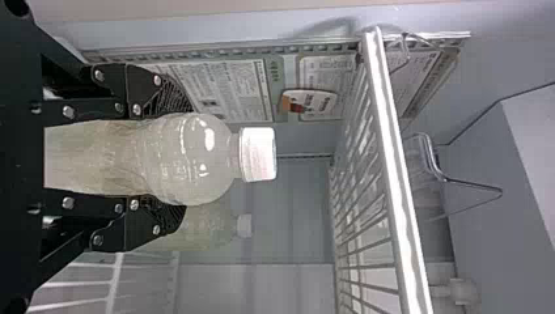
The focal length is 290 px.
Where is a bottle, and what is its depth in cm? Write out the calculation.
Pixel: (174, 157)
Endpoints: (160, 118), (160, 199)
Span in pixels = 199 - 118 = 81 px
Physical span ≈ 4.2 cm
Distance = focal length × physical span / span in pixels = 290 × 4.2 / 81 = 15.0 cm
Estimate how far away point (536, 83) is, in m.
0.334
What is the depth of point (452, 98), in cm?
36.2
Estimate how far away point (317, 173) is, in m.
0.554
